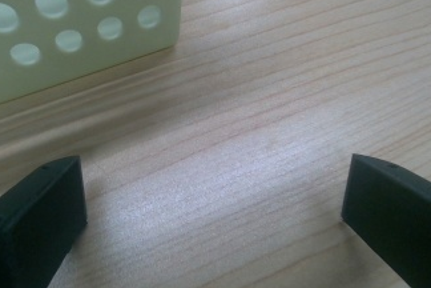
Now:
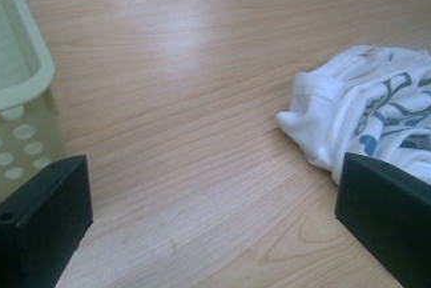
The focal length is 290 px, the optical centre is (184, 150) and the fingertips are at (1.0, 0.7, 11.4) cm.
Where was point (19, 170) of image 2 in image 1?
[117, 22]
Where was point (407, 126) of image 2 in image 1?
out of view
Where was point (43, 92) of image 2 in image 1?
out of view
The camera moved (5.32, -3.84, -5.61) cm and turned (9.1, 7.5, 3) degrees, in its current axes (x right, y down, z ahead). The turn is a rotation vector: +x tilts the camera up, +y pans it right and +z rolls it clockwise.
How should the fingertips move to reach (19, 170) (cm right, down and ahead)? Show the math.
Same point in image 1: (117, 22)
Lens distortion: small
With the camera's turn undone = (117, 22) rotated by (-9.1, -7.5, -3) degrees = (75, 74)
Shift in y = 74 - 170 = -96 px
Pixels from centre = 74 - 150 = -76 px
Depth = (focal length × move down - pixels from centre × move ahead) / shift = (290 × (-3.84) - (-76) × (-5.61)) / (-96) = (-1113.6 - 426.36) / (-96) = -1539.96 / (-96) = 16.0 cm
Right of the camera = (x - centre x) × depth / focal length = (19 - 184) × 16.0 / 290 = -9.1 cm
Down from the camera = (y - centre y) × depth / focal length = (170 - 150) × 16.0 / 290 = 1.1 cm
Offset = (right, down, depth) - fingertips = (-9.1, 1.1, 16.0) - (1.0, 0.7, 11.4) = (-10.1, 0.4, 4.6) cm
If I closed now, would that point be between the fingertips? no
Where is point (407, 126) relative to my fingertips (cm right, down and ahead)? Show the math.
Same point in image 1: out of view, so can't triangulate
Depth ≈ 19.5 cm
Right of the camera ≈ 15.2 cm
Down from the camera ≈ -1.7 cm
Offset = (right, down, depth) - fingertips = (15.2, -1.7, 19.5) - (1.0, 0.7, 11.4) = (14.2, -2.4, 8.1) cm
If I closed now, would that point be between the fingertips? no
